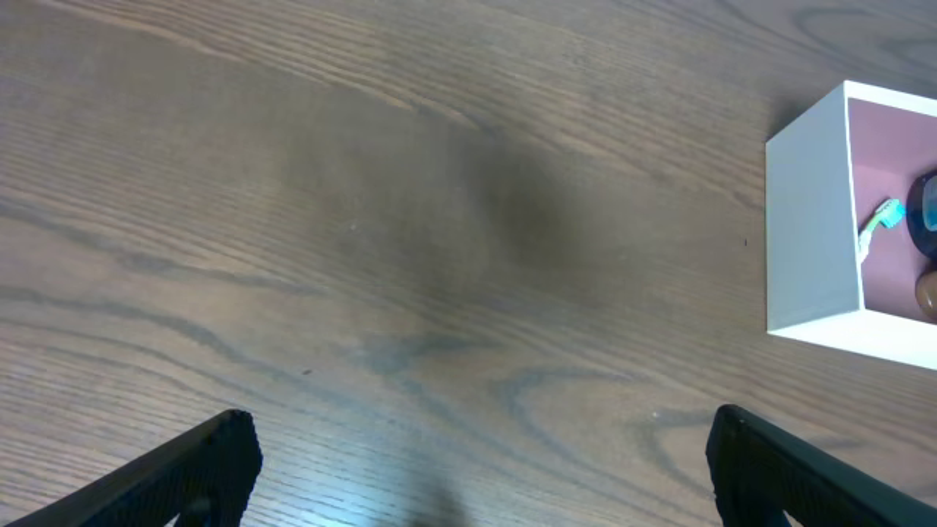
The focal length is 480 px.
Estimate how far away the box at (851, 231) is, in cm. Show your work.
Actual size ≈ 21.3 cm
Edge pixels: (851, 82), (851, 350)
Size in pixels = 350 - 82 = 268 px
Distance from the camera = focal length × actual size / size in pixels = 480 × 21.3 / 268 = 38.1 cm
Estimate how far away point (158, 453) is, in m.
0.07
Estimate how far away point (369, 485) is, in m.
0.33
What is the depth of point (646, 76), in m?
0.46
